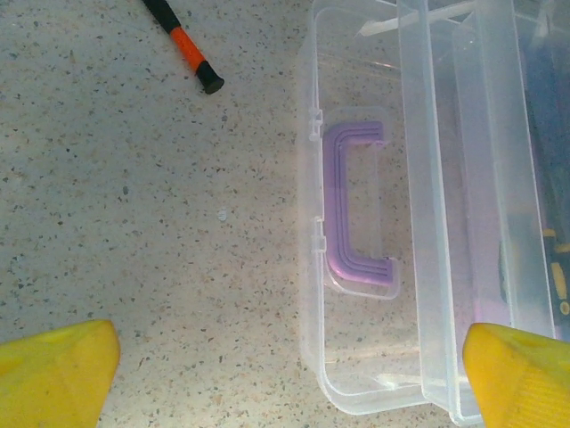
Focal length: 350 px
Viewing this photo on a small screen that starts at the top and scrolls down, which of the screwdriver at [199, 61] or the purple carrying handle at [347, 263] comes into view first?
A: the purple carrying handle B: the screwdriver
B

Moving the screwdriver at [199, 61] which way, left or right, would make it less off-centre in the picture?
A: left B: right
B

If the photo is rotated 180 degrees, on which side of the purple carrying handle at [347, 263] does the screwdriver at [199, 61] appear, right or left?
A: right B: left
A

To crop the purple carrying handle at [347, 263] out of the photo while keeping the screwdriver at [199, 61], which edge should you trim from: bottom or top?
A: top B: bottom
B

